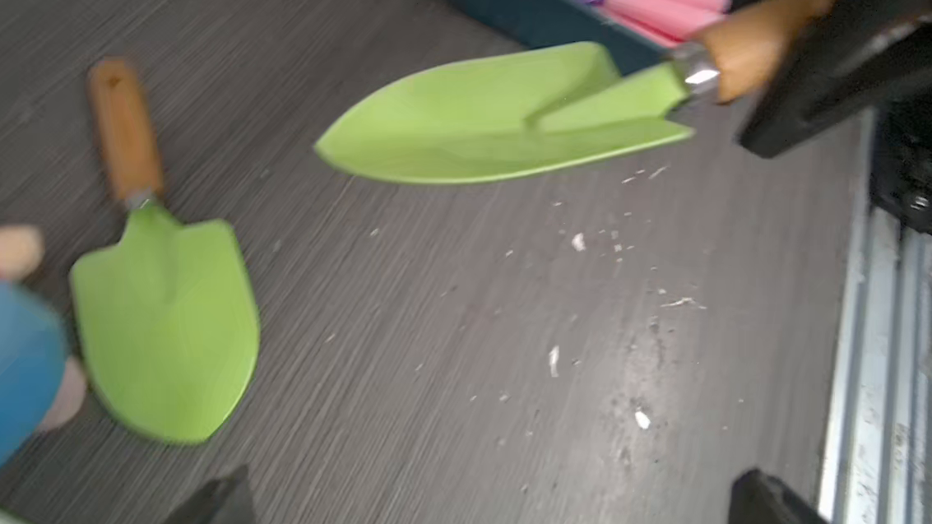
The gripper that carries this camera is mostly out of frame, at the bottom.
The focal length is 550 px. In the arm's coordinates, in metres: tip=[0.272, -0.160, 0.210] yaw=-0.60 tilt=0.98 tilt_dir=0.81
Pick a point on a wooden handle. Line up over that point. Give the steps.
Wooden handle: pixel (129, 145)
Spot straight below the gripper: (380, 516)
Offset right in the picture ≈ -0.144 m
Offset up in the picture ≈ 0.157 m
Picture right, in the arm's axes = (cos(yaw), sin(yaw)) = (cos(-0.60), sin(-0.60)) = (0.825, -0.565)
Picture up, in the arm's axes = (-sin(yaw), cos(yaw)) = (0.565, 0.825)
Move = offset right × picture right + offset up × picture up = -0.144 × (0.825, -0.565) + 0.157 × (0.565, 0.825) = (-0.030, 0.211) m
Target = tip + move = (0.272, -0.160) + (-0.030, 0.211) = (0.242, 0.051) m
Length of the move = √((-0.030)² + 0.211²) = 0.213 m
Lined up already (within 0.02 m)? 0.213 ≥ 0.02, so no
